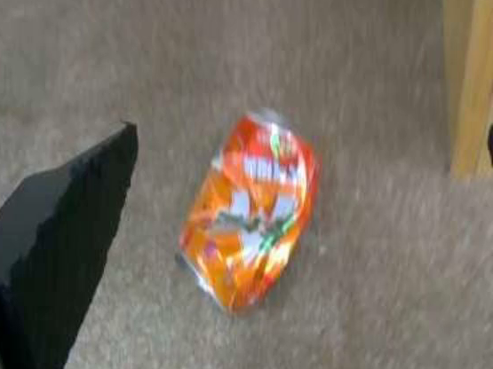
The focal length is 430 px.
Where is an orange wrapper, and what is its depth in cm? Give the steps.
Position in the image: (249, 216)
Edges: (201, 187), (299, 235)
Span in the image = sqrt((299 - 201)^2 + (235 - 187)^2) = 109 px
Physical span ≈ 8.2 cm
Depth = focal length * physical span / span in the image = 430 * 8.2 / 109 = 32.3 cm
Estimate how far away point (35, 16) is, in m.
0.547
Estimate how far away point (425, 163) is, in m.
0.351
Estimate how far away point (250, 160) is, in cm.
32.8
